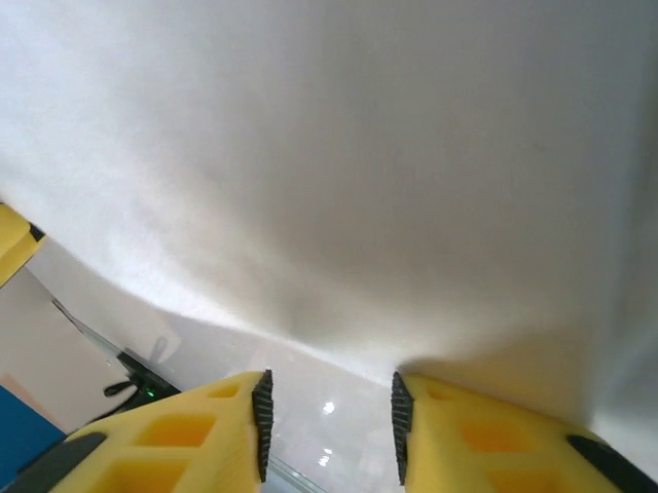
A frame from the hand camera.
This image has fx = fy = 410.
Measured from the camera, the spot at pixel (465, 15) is 0.048 m away.
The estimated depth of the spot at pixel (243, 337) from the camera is 0.182 m.
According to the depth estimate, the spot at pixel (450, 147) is 0.059 m from the camera.
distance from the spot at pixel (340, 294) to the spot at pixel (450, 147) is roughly 0.053 m
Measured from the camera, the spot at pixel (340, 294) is 0.102 m away.
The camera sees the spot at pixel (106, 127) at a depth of 0.117 m.
